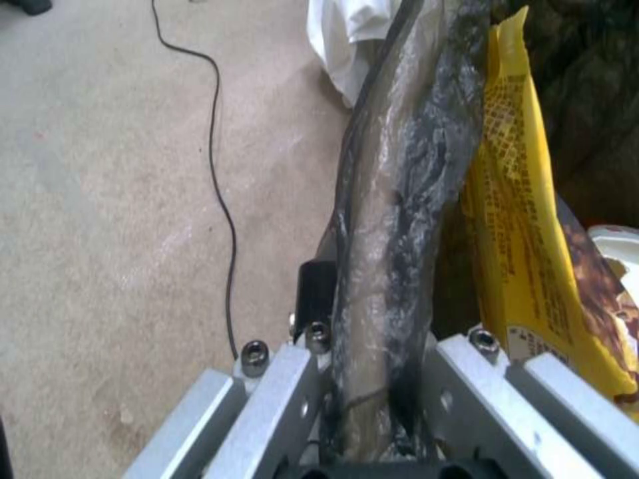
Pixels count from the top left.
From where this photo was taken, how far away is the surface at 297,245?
61.7 centimeters
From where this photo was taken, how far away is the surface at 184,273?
58.4 centimeters
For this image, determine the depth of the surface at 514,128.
14.0 centimeters
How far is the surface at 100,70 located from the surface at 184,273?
65.1 centimeters
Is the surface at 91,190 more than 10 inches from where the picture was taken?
Yes
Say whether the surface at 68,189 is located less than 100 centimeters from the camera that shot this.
Yes
